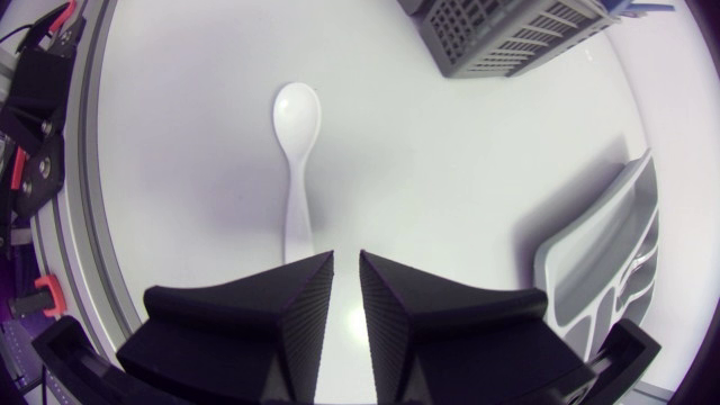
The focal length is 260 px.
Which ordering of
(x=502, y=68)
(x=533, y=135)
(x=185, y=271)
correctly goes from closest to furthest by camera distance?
(x=185, y=271) < (x=502, y=68) < (x=533, y=135)

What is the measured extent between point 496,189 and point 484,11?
0.12m

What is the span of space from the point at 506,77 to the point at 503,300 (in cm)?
20.2

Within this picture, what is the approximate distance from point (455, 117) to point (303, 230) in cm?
12.6

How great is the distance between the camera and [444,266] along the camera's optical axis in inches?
6.06

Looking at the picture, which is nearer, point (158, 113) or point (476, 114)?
point (158, 113)

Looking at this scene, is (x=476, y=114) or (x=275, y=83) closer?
(x=275, y=83)

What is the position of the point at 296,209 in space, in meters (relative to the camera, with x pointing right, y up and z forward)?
(-0.030, -0.011, 0.143)

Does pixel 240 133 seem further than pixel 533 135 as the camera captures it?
No

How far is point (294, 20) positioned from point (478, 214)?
0.19 metres

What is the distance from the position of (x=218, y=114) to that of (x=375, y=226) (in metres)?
0.12

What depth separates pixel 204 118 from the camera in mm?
138

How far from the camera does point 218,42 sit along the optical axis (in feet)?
0.47

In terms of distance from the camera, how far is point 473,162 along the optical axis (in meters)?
0.16

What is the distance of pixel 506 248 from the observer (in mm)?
163

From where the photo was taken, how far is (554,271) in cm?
13.3

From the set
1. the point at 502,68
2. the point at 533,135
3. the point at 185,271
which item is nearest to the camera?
the point at 185,271

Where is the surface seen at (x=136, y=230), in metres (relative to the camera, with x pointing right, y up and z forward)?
(-0.141, -0.027, 0.125)

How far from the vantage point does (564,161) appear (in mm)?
182

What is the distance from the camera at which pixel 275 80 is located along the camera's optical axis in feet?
0.48

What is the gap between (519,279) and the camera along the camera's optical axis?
163mm

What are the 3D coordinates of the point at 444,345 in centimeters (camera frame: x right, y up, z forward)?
(1.7, -2.8, 3.8)

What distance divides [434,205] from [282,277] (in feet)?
0.38
